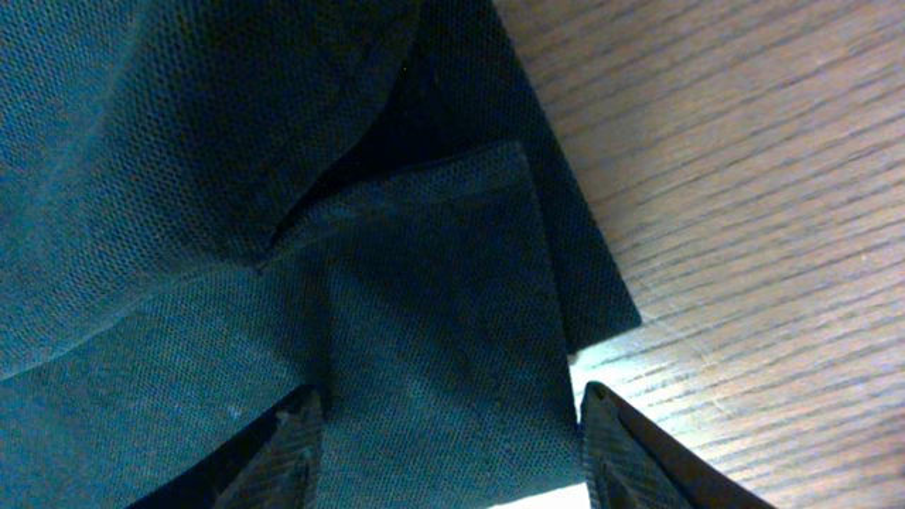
Is the dark cloth at [297, 219] located on the left relative to the gripper in this image?
yep
In the gripper's camera frame: up or down to point at the dark cloth at [297, 219]?
That's a move up.
